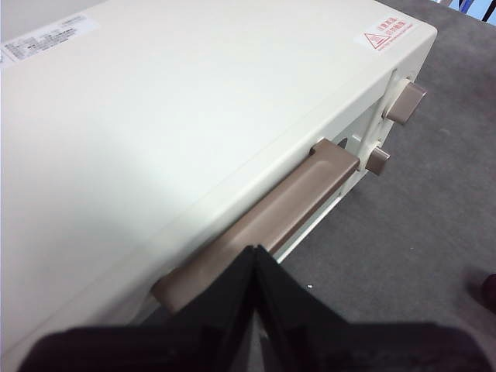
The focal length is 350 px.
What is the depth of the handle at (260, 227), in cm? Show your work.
True size ≈ 13.3 cm
Edges: (167, 308), (348, 152)
Apparent size = √((348 - 167)² + (308 - 152)²) = 239 px
Distance from the camera = focal length × true size / apparent size = 350 × 13.3 / 239 = 19.5 cm
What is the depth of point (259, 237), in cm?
17.9
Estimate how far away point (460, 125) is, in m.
0.511
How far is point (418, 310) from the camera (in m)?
0.353
